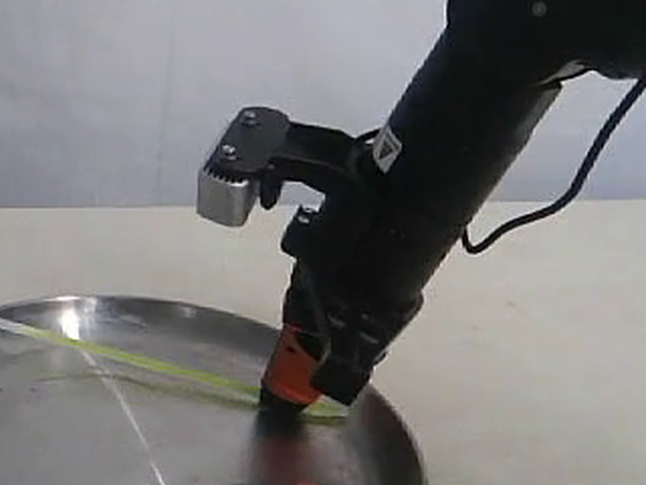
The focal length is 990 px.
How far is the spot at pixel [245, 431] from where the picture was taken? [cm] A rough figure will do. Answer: 50 centimetres.
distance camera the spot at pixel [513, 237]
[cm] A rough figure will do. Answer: 84 centimetres.
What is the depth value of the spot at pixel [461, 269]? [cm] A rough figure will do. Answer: 75 centimetres.
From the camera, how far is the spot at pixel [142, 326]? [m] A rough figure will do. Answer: 0.56 metres.
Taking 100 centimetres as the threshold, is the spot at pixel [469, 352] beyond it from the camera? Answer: No.
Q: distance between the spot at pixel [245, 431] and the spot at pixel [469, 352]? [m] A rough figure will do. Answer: 0.19 metres.
